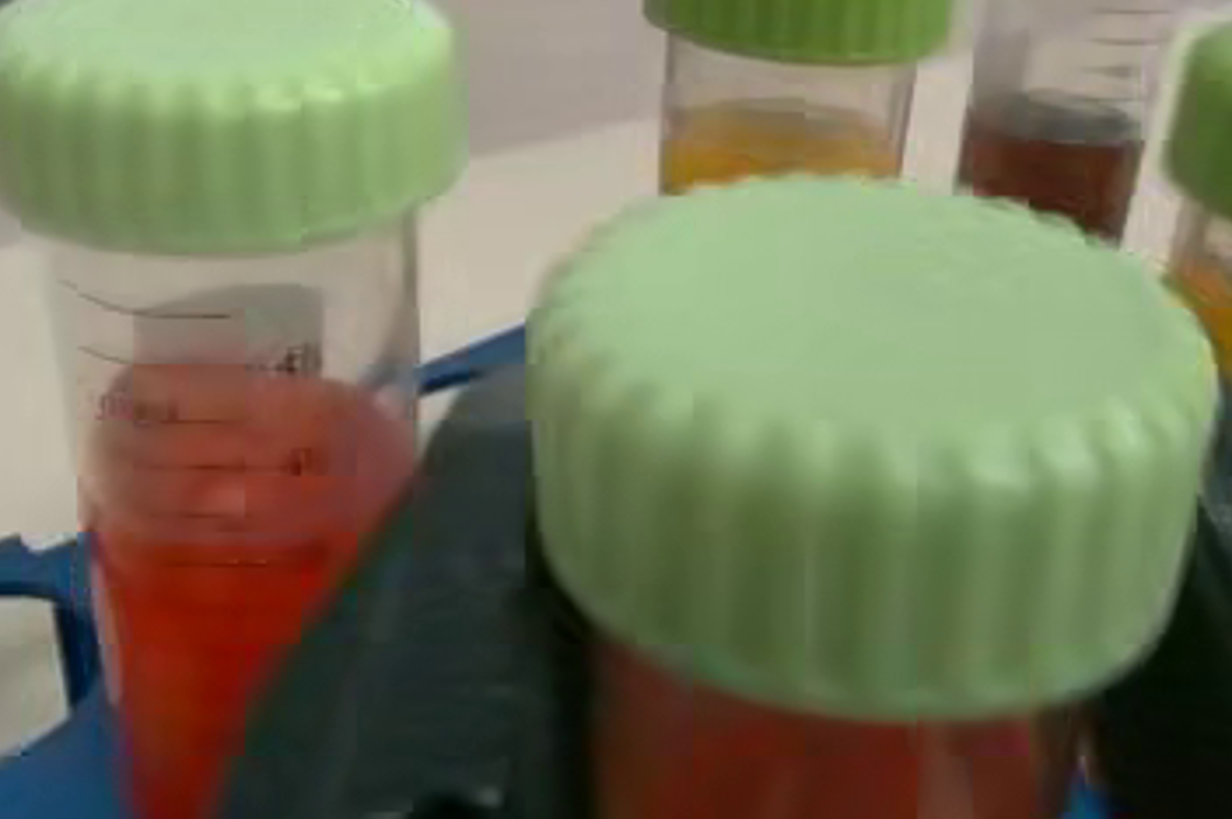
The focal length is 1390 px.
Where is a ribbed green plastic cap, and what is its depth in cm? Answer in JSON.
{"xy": [876, 428], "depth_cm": 5.9}
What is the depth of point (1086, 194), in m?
0.214
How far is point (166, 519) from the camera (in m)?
0.120
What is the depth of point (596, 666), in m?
0.070
